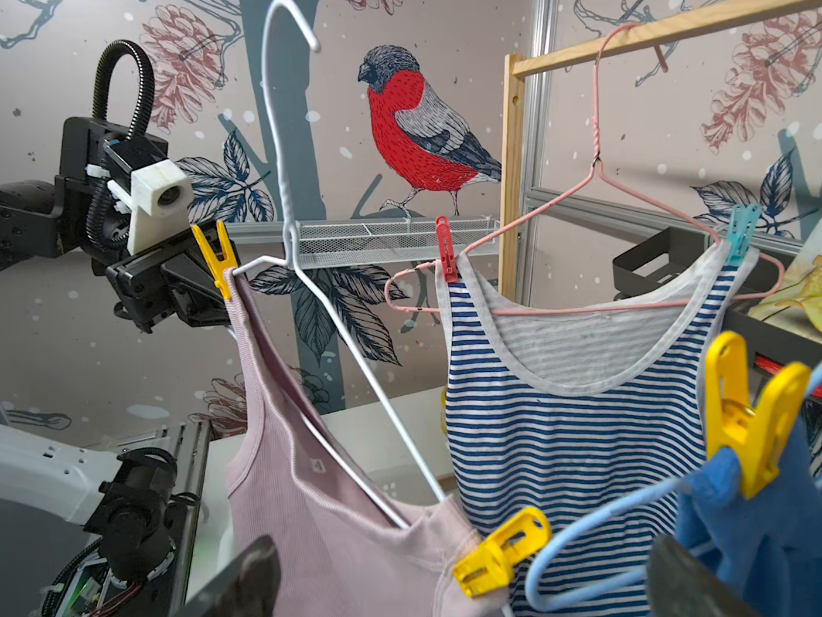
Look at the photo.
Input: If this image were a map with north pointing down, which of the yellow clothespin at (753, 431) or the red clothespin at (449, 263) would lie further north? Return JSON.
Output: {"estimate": "the yellow clothespin"}
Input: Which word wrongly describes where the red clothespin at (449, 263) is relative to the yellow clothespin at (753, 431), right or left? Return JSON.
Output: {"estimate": "right"}
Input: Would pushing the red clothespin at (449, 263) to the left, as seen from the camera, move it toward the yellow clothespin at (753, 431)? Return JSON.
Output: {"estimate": "no"}
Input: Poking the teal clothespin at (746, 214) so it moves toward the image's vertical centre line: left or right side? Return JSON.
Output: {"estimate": "right"}
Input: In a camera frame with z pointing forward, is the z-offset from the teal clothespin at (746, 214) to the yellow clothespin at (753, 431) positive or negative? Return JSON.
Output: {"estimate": "negative"}
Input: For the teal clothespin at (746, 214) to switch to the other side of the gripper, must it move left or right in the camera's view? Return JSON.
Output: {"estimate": "left"}
